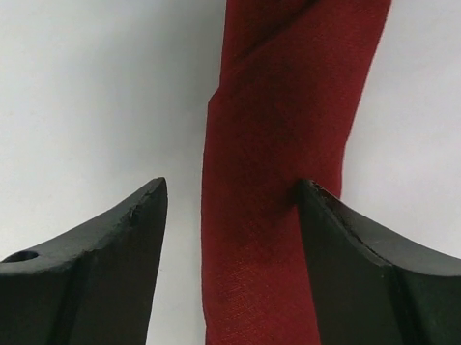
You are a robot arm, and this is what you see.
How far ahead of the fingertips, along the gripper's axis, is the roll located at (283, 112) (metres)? 0.014 m
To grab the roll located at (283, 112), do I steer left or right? Right
